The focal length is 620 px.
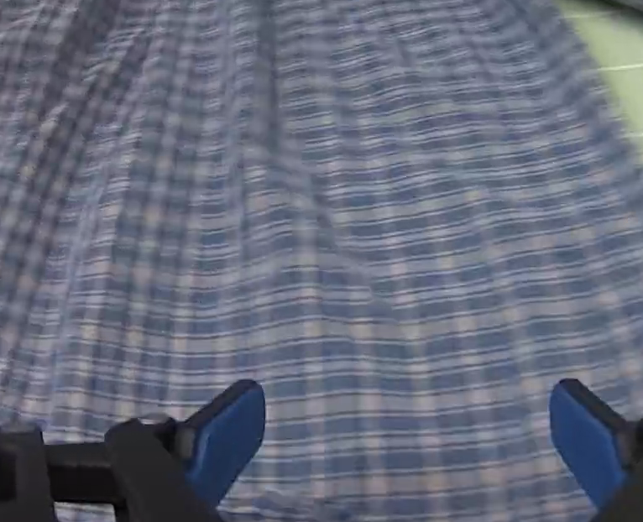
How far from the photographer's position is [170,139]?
252 mm

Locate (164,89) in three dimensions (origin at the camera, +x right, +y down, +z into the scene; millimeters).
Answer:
(-71, -75, 265)

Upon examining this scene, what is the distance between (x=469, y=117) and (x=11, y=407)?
0.686 ft

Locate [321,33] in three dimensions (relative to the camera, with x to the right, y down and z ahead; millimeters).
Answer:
(-2, -109, 285)

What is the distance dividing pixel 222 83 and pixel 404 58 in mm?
83

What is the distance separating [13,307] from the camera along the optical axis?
0.744ft

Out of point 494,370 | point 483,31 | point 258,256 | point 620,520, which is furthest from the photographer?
point 483,31

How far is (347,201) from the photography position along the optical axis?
22.8cm

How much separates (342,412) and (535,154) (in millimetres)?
122

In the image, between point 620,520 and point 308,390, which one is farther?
point 308,390

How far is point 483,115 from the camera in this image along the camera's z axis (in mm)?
241

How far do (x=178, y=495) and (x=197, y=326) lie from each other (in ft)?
0.445

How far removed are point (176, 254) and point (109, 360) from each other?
0.046 meters

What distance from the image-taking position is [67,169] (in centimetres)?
26.2

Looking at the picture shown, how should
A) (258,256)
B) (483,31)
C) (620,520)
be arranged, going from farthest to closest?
(483,31)
(258,256)
(620,520)

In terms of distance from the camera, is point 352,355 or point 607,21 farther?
point 607,21

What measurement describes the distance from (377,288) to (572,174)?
3.39 inches

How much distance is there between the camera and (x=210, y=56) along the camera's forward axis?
0.898 ft

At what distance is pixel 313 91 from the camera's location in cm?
26.4

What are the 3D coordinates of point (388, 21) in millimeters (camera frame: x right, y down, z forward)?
(30, -116, 284)

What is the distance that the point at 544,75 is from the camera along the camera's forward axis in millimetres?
245

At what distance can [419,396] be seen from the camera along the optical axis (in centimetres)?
18.3

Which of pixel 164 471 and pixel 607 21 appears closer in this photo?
pixel 164 471
